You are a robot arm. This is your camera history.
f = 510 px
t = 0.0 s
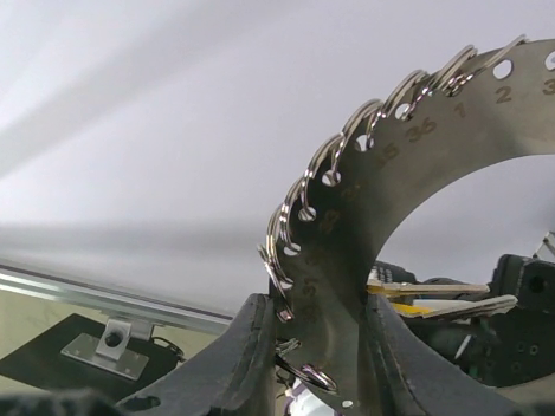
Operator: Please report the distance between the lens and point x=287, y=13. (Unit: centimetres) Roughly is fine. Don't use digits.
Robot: fifty-nine centimetres
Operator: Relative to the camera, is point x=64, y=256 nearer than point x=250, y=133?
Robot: no
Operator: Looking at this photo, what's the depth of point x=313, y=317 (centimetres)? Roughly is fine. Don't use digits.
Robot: fifteen centimetres
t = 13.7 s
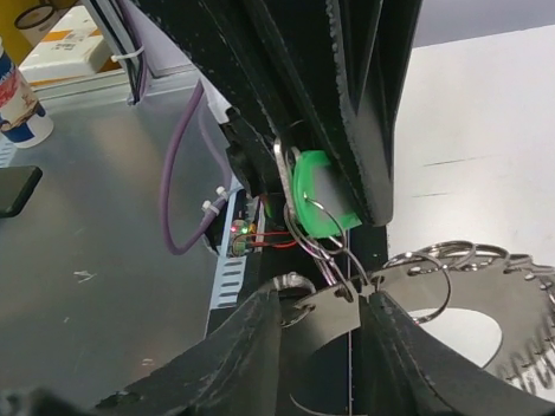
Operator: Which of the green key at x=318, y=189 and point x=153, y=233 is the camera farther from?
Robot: point x=153, y=233
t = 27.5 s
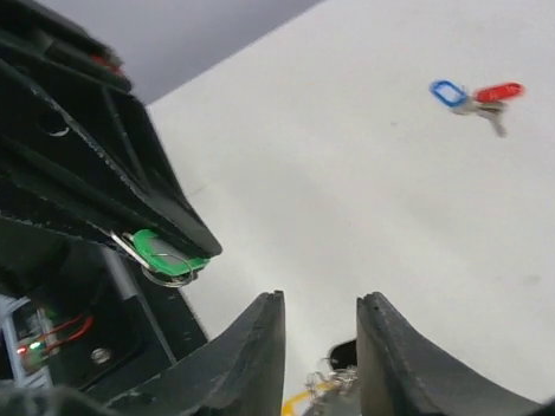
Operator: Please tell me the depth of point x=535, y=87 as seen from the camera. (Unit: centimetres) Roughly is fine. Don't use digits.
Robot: fifty centimetres
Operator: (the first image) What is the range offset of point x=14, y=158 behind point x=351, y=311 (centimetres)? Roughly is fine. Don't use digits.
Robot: fifty-four centimetres
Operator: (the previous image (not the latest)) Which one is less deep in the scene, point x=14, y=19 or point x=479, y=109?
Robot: point x=479, y=109
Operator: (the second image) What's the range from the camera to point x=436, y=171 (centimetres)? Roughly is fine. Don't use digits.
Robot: fifty centimetres
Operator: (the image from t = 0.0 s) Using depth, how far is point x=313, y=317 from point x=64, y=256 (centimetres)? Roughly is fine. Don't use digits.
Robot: seventy centimetres
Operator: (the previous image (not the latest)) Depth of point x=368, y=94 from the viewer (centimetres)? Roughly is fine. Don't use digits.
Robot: fourteen centimetres
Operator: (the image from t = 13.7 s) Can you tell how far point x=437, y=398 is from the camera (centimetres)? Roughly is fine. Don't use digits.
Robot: seven centimetres
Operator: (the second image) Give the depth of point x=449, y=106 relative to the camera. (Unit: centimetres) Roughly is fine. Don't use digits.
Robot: fifty-six centimetres
